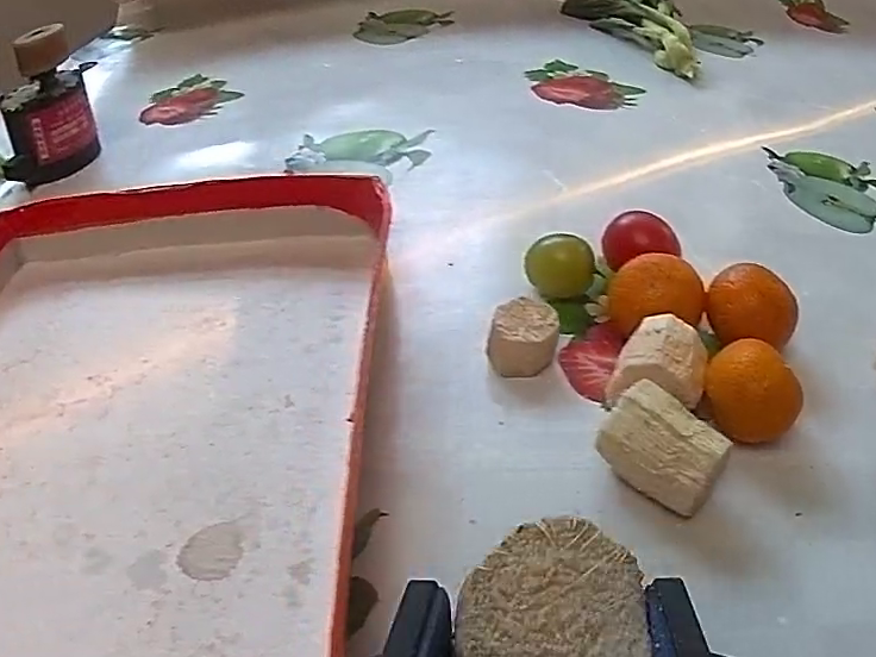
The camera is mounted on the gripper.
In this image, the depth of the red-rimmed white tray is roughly twenty centimetres.
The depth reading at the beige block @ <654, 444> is twenty-one centimetres.
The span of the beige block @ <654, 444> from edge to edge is four centimetres.
